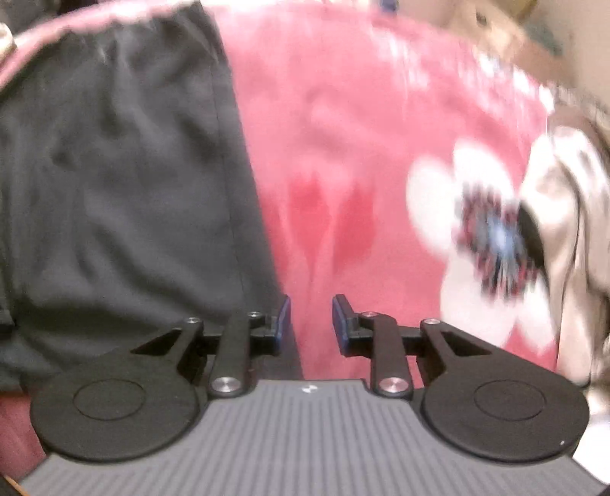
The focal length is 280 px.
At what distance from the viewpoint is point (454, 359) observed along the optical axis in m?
0.063

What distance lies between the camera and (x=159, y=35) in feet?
0.838

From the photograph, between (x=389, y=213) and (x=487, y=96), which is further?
(x=487, y=96)

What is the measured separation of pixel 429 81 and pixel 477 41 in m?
0.955

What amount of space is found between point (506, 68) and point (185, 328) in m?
0.726

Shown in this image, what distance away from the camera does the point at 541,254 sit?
0.233m

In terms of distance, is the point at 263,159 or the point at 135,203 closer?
the point at 135,203

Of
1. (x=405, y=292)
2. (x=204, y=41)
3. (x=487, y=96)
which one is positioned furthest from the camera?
(x=487, y=96)

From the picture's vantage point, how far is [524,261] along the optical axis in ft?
0.771

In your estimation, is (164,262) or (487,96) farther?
(487,96)

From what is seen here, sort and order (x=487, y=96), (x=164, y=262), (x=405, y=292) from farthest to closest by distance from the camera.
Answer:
1. (x=487, y=96)
2. (x=405, y=292)
3. (x=164, y=262)

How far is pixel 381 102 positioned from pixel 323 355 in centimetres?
26.9

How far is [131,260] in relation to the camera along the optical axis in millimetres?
167

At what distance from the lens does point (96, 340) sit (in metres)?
0.138

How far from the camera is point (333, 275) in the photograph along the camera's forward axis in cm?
19.8

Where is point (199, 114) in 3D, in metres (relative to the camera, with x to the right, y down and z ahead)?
(-0.101, -0.114, 0.231)

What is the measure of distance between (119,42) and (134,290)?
1.037 ft

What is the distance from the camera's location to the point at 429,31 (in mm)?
416

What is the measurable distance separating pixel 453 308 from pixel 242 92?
0.934 ft

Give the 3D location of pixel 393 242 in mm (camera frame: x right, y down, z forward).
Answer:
(66, 3, 218)

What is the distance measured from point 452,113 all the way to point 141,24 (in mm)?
440

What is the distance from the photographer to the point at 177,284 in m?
0.168

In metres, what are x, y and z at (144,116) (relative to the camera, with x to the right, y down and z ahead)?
(-0.158, -0.117, 0.222)
